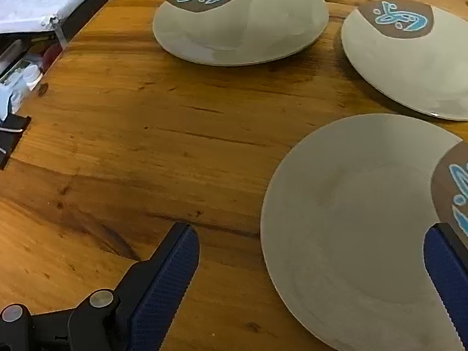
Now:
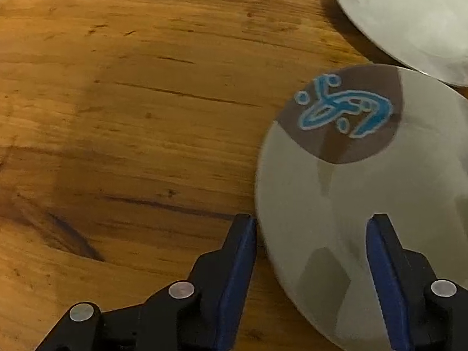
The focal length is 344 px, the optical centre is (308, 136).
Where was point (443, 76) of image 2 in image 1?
[445, 112]
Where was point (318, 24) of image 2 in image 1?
[331, 74]
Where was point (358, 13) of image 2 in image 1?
[363, 61]
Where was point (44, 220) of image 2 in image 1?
[98, 229]
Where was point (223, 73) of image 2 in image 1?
[245, 120]
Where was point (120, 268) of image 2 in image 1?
hidden
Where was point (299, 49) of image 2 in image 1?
[311, 97]
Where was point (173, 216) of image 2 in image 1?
[197, 230]
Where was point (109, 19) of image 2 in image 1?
[155, 77]
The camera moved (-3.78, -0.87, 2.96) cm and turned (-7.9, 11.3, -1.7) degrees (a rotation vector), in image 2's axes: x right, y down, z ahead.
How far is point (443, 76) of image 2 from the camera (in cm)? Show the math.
In image 1: (445, 112)
Lens distortion: too large to triangulate
Depth by eye: about 19.7 cm
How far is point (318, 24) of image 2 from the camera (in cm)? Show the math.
In image 1: (331, 74)
Lens distortion: small
Without the rotation = (331, 74) rotated by (7.9, -11.3, 1.7) degrees = (265, 23)
Shift in x = 265 - 318 = -53 px
Pixels from centre = 265 - 308 = -43 px
Depth = (focal length * move right - pixels from centre * move ahead) / shift = (344 * (-3.78) - (-43) * 2.96) / (-53) = (-1300.32 - (-127.28)) / (-53) = -1173.04 / (-53) = 22.1 cm
